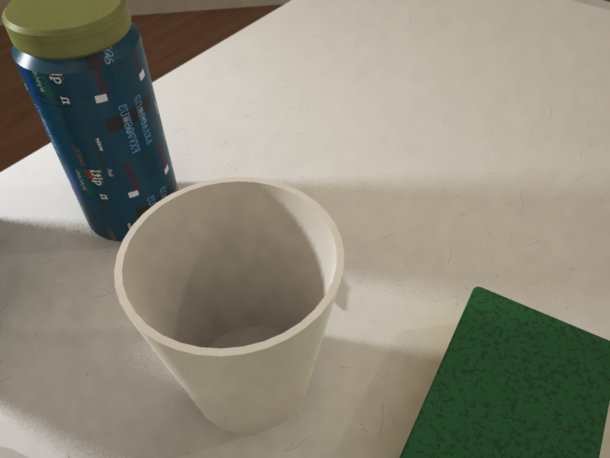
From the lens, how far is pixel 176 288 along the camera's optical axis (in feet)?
0.827

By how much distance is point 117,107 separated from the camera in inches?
10.82

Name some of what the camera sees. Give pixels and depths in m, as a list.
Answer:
- jar [94, 104]: 0.267 m

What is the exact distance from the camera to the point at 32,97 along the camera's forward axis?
0.274m

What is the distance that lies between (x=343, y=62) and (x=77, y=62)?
306 millimetres

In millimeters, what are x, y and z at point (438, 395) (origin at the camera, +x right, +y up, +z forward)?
(62, -77, 240)

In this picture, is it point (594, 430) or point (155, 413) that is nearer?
point (594, 430)

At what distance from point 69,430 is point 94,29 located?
0.200m

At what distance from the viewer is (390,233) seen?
1.172ft

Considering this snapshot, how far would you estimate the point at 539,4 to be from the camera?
59.4 cm

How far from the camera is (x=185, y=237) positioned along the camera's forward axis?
24.5cm

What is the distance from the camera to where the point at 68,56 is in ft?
0.816

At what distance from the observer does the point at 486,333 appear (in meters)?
0.262

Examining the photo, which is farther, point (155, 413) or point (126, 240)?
point (155, 413)

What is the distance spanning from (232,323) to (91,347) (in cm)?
8.2

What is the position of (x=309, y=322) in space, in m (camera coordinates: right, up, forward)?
(0.002, -0.034, 0.186)

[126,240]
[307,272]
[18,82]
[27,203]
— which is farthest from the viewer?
[18,82]

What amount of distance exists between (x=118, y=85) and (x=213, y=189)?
8.4 cm
